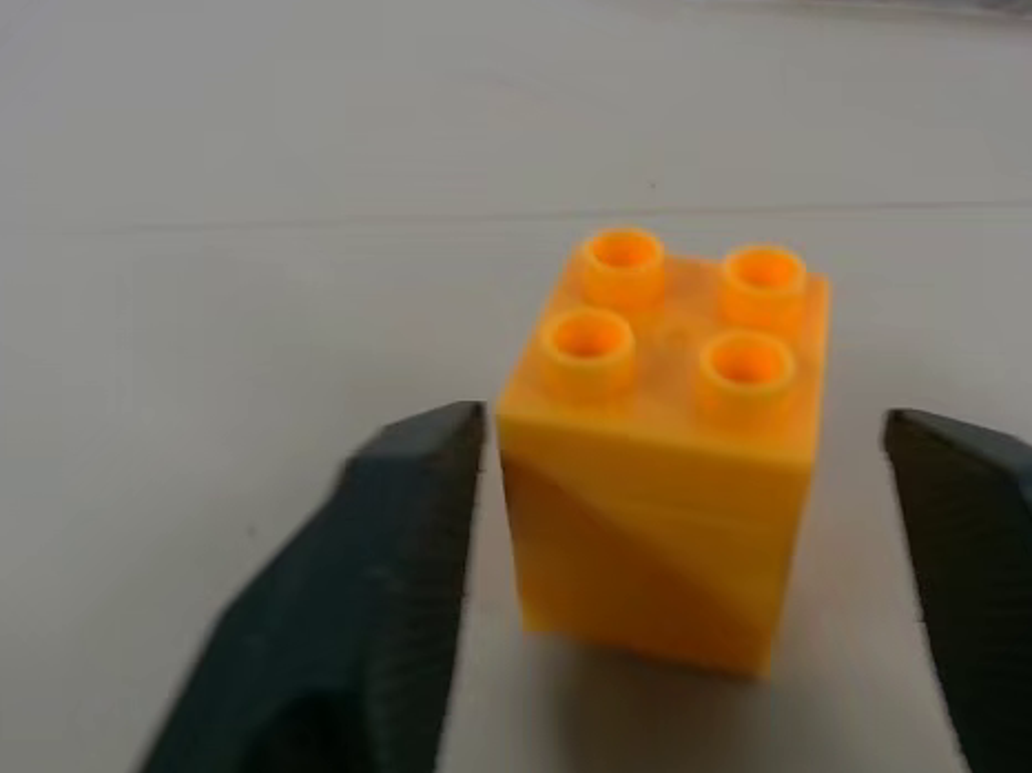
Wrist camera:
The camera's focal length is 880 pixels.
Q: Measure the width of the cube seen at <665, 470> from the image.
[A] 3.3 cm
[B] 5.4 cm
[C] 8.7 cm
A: A
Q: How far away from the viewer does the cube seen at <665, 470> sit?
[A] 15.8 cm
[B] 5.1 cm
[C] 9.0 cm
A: C
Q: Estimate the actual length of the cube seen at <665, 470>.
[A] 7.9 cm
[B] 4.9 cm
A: B
